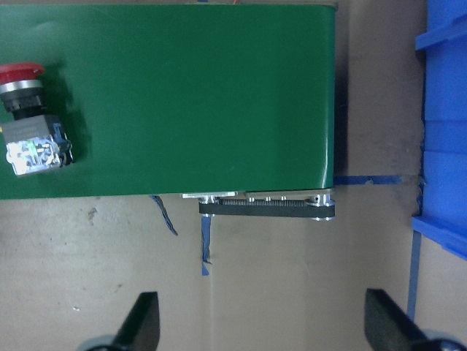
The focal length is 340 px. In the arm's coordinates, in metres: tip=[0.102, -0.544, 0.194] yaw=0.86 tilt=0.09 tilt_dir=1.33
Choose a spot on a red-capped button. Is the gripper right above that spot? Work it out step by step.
Red-capped button: at (25, 71)
Spot straight below the gripper: (232, 215)
Error right in the picture ≈ -0.155 m
Error up in the picture ≈ 0.131 m
Picture right, in the arm's axes = (cos(yaw), sin(yaw)) = (cos(0.86), sin(0.86)) = (0.652, 0.758)
Picture up, in the arm's axes = (-sin(yaw), cos(yaw)) = (-0.758, 0.652)
Move = error right × picture right + error up × picture up = -0.155 × (0.652, 0.758) + 0.131 × (-0.758, 0.652) = (-0.200, -0.032) m
Target = tip + move = (0.102, -0.544) + (-0.200, -0.032) = (-0.098, -0.576) m
Length of the move = √((-0.200)² + (-0.032)²) = 0.203 m
Lined up (within 0.02 m)? 0.203 ≥ 0.02, so no
